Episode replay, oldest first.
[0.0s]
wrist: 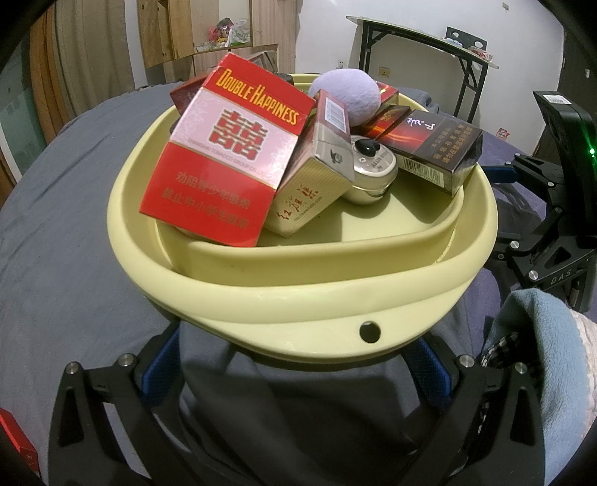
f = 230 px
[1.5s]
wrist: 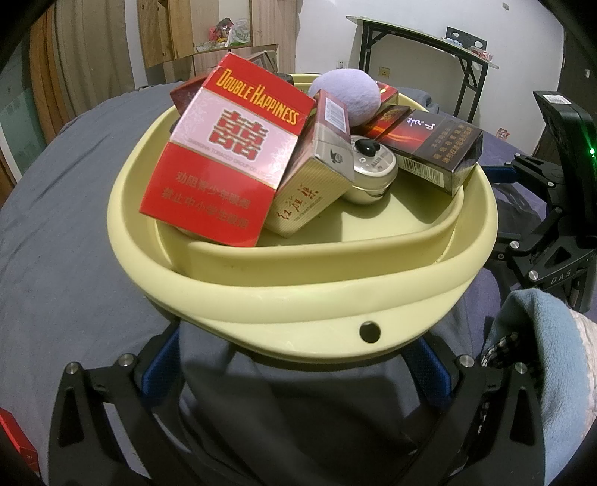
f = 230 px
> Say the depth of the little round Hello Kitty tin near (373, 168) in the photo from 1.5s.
0.12 metres.
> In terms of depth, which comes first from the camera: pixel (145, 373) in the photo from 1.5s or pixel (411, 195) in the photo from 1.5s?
It's pixel (145, 373) in the photo from 1.5s.
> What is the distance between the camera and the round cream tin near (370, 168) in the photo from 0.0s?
Depth: 0.12 metres.
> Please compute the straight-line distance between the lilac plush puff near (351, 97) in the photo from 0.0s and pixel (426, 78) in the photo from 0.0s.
I'd say 1.84 metres.
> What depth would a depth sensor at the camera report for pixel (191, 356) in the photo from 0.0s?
0.08 metres.
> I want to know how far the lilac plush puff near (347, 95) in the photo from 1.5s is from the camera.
Roughly 0.13 metres.
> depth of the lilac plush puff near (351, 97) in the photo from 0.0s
Close to 0.13 metres.
